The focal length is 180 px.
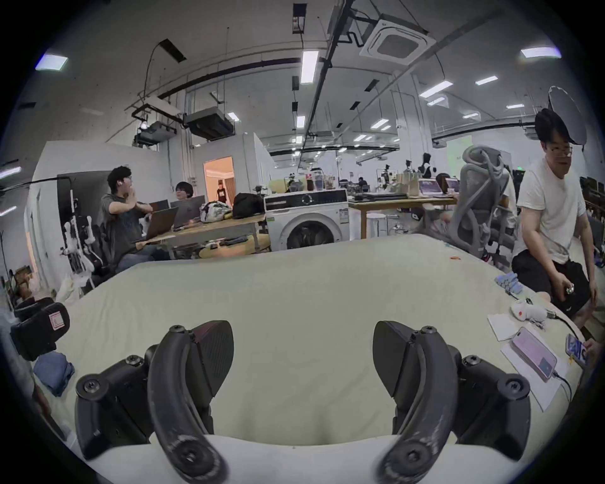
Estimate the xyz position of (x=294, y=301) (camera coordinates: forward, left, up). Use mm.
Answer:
(487, 23, -167)

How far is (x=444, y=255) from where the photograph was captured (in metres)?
0.614

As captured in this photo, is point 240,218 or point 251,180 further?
point 251,180

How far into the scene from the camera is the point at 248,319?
42.2cm

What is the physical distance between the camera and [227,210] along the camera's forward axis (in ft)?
4.002

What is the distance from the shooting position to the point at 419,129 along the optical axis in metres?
4.502

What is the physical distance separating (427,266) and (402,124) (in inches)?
263.56

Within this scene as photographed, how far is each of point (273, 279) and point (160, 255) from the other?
3.911 feet

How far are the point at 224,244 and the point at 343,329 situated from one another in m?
1.661

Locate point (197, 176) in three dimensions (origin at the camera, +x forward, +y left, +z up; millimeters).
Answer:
(5277, 3638, 2264)

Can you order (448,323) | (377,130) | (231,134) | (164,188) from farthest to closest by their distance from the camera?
(377,130) → (231,134) → (164,188) → (448,323)

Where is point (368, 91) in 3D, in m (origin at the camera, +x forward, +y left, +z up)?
(5.486, -2.790, 6.400)

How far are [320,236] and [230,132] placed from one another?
5742 millimetres

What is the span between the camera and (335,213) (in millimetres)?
1227

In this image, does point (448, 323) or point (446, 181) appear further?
point (446, 181)

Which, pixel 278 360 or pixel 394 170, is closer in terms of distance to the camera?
pixel 278 360

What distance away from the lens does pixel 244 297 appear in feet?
1.741

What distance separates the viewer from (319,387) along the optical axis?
228mm

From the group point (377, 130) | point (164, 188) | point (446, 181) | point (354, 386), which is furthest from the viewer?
point (377, 130)

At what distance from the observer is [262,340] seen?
0.346m

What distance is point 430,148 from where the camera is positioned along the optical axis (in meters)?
4.637

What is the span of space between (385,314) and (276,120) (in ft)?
28.667

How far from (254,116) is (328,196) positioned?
794.9 centimetres
